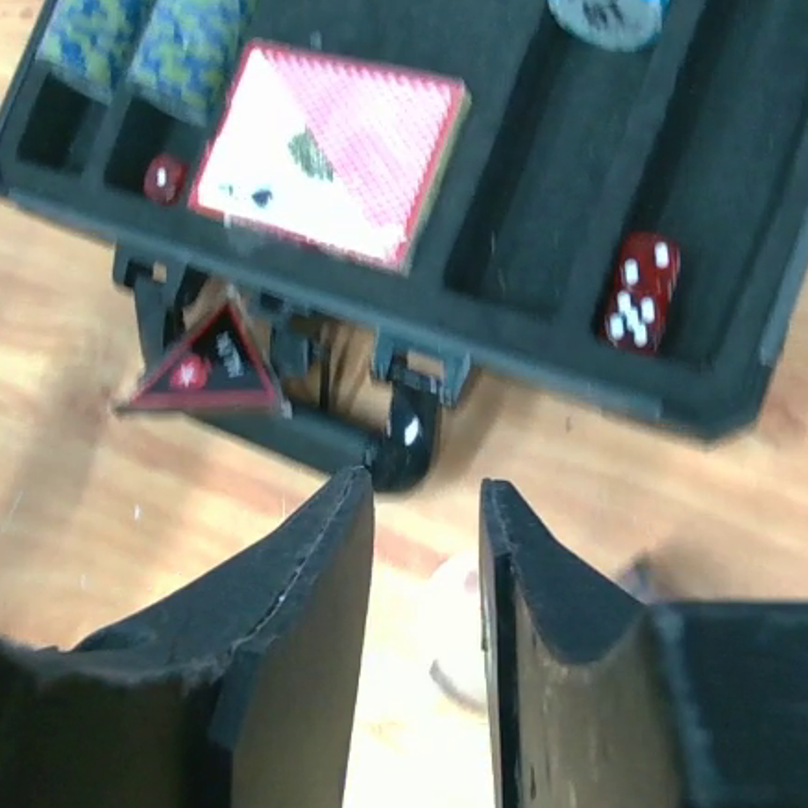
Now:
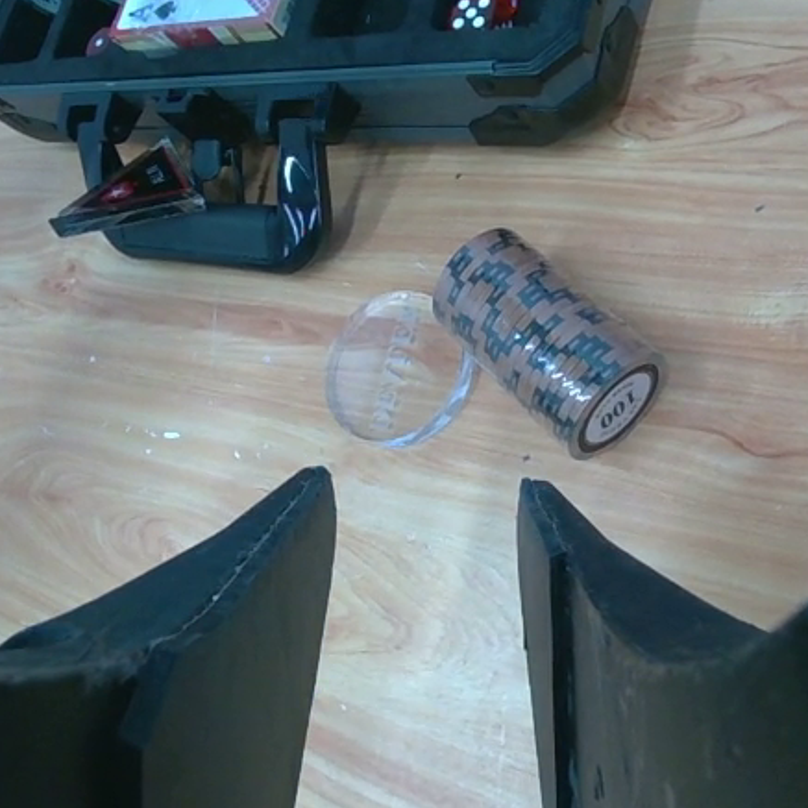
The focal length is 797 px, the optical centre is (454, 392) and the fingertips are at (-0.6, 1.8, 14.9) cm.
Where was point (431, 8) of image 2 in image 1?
[592, 307]
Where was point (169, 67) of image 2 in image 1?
[260, 258]
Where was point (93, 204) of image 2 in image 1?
[160, 388]
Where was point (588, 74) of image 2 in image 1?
[747, 417]
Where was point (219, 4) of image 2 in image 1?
[328, 207]
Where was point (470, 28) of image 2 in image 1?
[633, 346]
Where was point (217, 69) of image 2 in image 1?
[323, 284]
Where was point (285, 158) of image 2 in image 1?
[400, 407]
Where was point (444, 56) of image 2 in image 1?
[604, 372]
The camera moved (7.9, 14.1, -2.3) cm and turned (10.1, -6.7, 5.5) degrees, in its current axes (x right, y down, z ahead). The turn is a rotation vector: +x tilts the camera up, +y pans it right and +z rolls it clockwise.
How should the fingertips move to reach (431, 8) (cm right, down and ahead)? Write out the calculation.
Same point in image 1: (592, 307)
Lens distortion: small
Corrected for the turn = (592, 307) rotated by (-10.1, 6.7, -5.5) degrees = (687, 430)
Disparity in y = 430 - 8 = 422 px
Pixels from centre = 430 - 392 = 38 px
Depth = (focal length * move down - pixels from centre * move ahead) / disparity = (797 * 14.1 - 38 * (-2.3)) / 422 = (11237.7 - (-87.4)) / 422 = 11325.1 / 422 = 26.8 cm
Right of the camera = (x - centre x) * depth / focal length = (431 - 454) * 26.8 / 797 = -0.8 cm
Down from the camera = (y - centre y) * depth / focal length = (8 - 392) * 26.8 / 797 = -12.9 cm
Offset = (right, down, depth) - fingertips = (-0.8, -12.9, 26.8) - (-0.6, 1.8, 14.9) = (-0.2, -14.7, 11.9) cm
Would closing now pinch that exact spot? no
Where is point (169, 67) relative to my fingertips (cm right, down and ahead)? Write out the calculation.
Same point in image 1: (260, 258)
Lens distortion: small
Corrected for the turn = (260, 258) rotated by (-10.1, 6.7, -5.5) degrees = (353, 415)
Disparity in y = 415 - 67 = 348 px
Pixels from centre = 415 - 392 = 23 px
Depth = (focal length * move down - pixels from centre * move ahead) / disparity = (797 * 14.1 - 23 * (-2.3)) / 348 = (11237.7 - (-52.9)) / 348 = 11290.6 / 348 = 32.4 cm
Right of the camera ~ -11.7 cm
Down from the camera ~ -13.4 cm
Offset = (right, down, depth) - fingertips = (-11.7, -13.4, 32.4) - (-0.6, 1.8, 14.9) = (-11.1, -15.2, 17.5) cm
Would closing now pinch that exact spot? no
